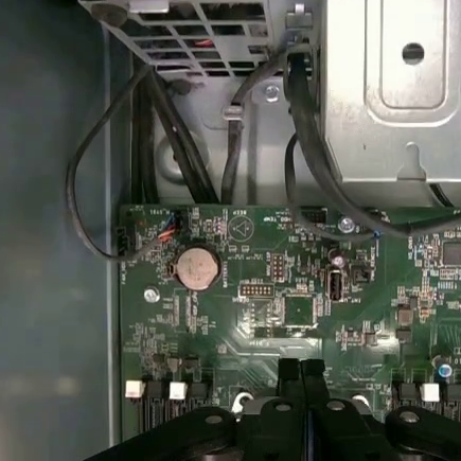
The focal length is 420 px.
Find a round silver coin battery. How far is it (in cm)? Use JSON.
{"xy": [195, 265], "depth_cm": 19.9}
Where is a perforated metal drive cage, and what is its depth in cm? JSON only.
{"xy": [412, 60], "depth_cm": 11.7}
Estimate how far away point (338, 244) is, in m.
0.20
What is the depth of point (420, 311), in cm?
20.1
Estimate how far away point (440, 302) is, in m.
0.20
